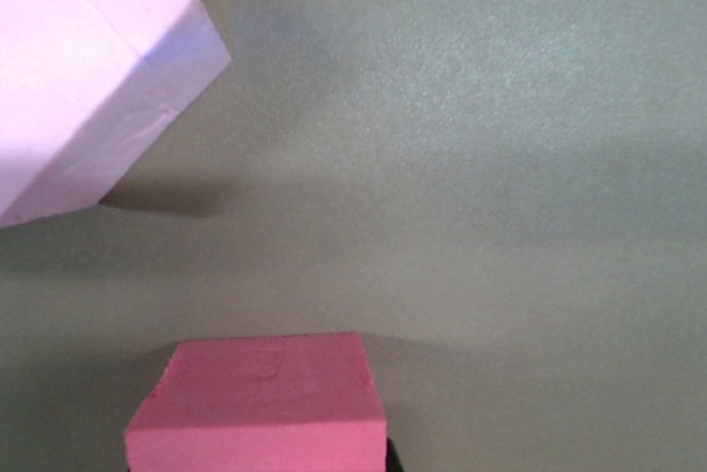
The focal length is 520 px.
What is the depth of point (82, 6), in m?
0.098
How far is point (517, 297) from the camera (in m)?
0.172
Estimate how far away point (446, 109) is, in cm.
15.8
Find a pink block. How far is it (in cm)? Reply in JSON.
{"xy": [255, 443], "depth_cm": 11.5}
